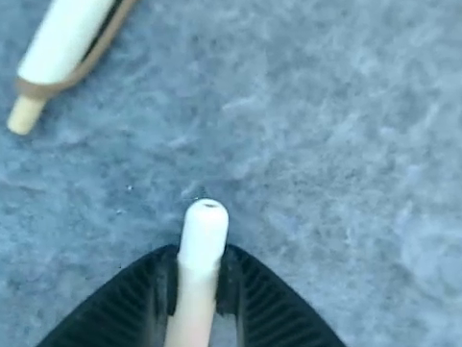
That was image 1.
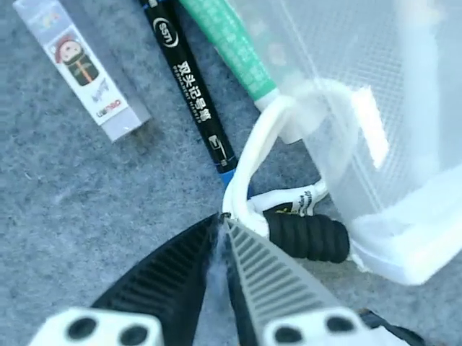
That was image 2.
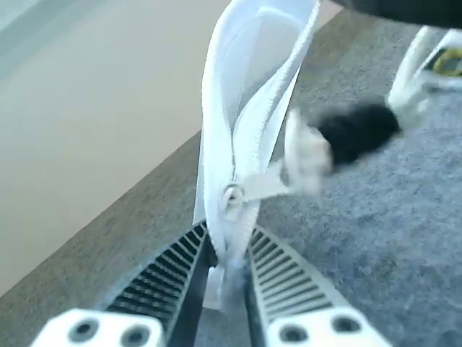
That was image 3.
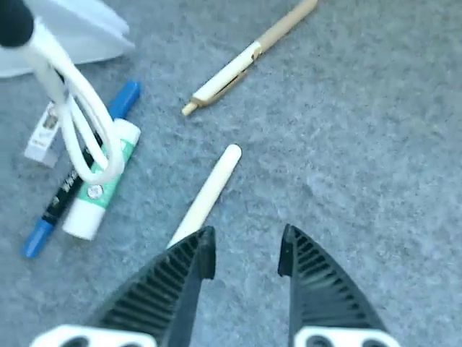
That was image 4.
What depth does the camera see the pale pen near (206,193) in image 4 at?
approximately 216 millimeters
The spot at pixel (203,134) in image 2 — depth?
approximately 138 millimeters
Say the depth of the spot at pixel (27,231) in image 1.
approximately 116 millimeters
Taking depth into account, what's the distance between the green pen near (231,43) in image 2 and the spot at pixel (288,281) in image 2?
approximately 84 millimeters
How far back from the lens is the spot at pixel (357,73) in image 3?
approximately 363 millimeters
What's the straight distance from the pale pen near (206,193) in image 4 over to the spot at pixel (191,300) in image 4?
approximately 116 millimeters
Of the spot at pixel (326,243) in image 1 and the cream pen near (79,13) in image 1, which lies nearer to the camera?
the cream pen near (79,13) in image 1
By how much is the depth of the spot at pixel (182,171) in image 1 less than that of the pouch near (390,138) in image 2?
30 millimeters
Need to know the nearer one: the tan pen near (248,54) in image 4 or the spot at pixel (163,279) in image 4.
the spot at pixel (163,279) in image 4
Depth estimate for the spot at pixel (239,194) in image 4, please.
approximately 219 millimeters
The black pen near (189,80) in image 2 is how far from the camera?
approximately 131 millimeters
